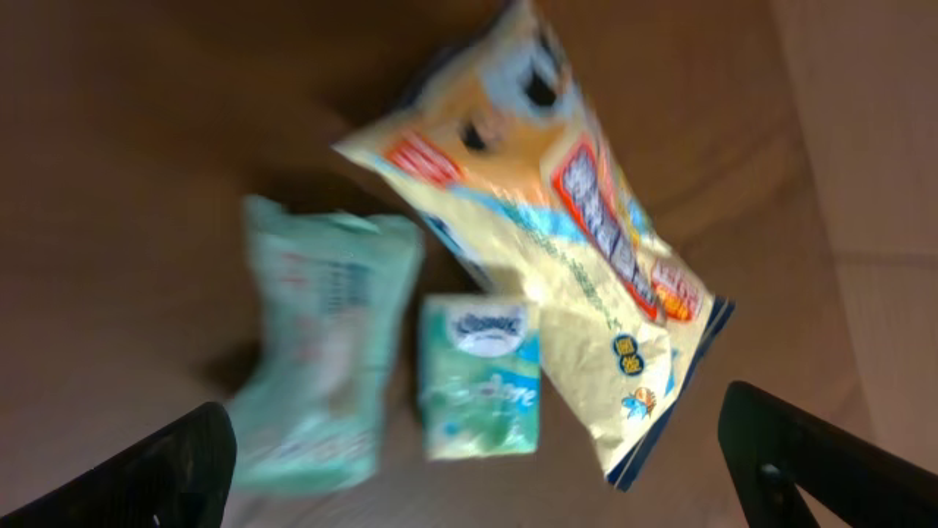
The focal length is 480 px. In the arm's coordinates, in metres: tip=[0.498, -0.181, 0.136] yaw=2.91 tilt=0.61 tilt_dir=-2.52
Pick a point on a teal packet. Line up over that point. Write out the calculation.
Teal packet: at (333, 261)
Going straight down, the gripper lands at: (351, 349)
Gap right in the picture ≈ -0.008 m
Gap up in the picture ≈ 0.036 m
Picture right, in the arm's axes = (cos(yaw), sin(yaw)) = (cos(2.91), sin(2.91)) = (-0.973, 0.230)
Picture up, in the arm's axes = (-sin(yaw), cos(yaw)) = (-0.230, -0.973)
Move = gap right × picture right + gap up × picture up = -0.008 × (-0.973, 0.230) + 0.036 × (-0.230, -0.973) = (0.000, -0.037) m
Target = tip + move = (0.498, -0.181) + (0.000, -0.037) = (0.498, -0.218) m
Distance to move = √(0.000² + (-0.037)²) = 0.037 m
Lined up before the move (within 0.02 m)? 0.037 ≥ 0.02, so no
